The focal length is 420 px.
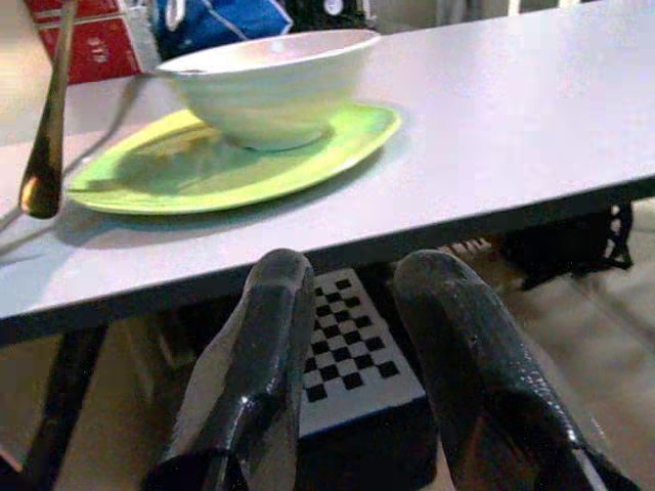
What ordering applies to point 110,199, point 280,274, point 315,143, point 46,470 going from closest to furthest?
1. point 280,274
2. point 110,199
3. point 315,143
4. point 46,470

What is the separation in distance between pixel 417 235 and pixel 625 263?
1.144 meters

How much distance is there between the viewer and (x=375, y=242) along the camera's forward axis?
0.662 feet

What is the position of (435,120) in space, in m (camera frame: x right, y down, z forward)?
(0.085, -0.092, 0.314)

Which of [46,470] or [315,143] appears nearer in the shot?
[315,143]

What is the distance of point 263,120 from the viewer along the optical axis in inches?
10.35

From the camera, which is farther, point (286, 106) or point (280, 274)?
point (286, 106)

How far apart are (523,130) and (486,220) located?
10.6cm

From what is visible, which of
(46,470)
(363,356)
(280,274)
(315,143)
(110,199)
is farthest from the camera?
(363,356)

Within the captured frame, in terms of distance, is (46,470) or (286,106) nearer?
(286,106)

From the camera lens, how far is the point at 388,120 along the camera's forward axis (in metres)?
0.278

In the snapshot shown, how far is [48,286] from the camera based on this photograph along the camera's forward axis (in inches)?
7.67

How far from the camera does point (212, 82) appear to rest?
0.240 m

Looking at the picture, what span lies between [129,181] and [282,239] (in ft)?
0.451

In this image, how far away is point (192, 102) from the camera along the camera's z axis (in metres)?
0.259

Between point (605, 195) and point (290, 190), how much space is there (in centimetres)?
16.8

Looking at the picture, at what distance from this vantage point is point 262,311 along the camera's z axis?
7.1 cm

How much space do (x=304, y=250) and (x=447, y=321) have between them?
128 millimetres

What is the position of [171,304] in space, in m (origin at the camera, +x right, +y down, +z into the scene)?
(-0.071, 0.029, 0.194)

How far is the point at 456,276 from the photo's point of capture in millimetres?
81

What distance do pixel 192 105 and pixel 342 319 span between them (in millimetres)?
565

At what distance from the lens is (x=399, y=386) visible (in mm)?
624

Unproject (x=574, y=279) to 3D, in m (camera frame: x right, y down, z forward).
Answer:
(0.652, 0.098, 1.066)
